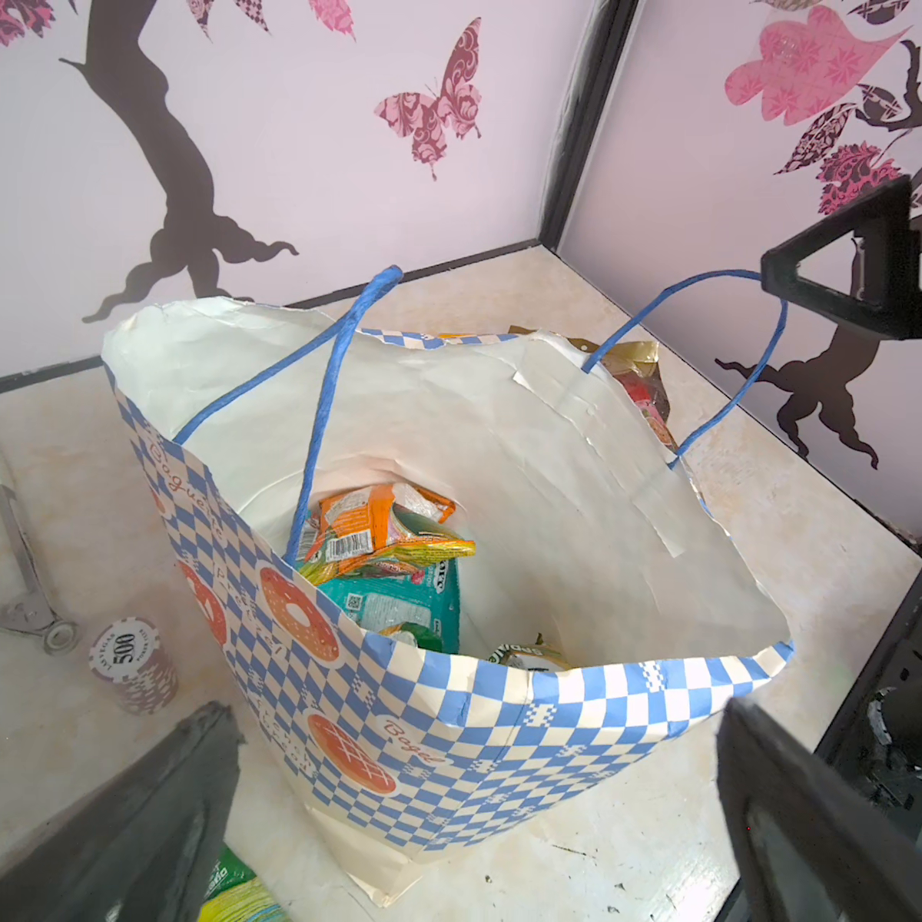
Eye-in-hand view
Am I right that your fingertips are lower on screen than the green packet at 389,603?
yes
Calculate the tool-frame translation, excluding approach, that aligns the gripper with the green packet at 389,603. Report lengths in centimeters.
6.5 to the left, 21.6 down
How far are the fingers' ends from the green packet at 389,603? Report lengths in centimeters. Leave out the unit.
34.7
